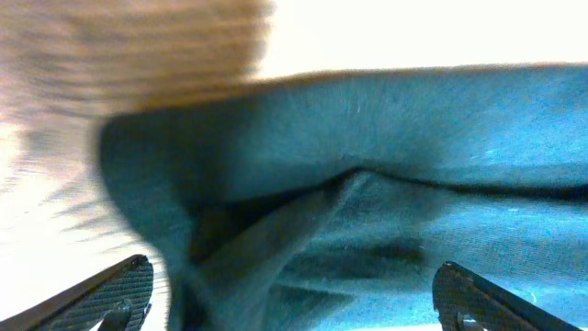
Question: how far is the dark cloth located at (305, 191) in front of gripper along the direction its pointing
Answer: 3.4 cm

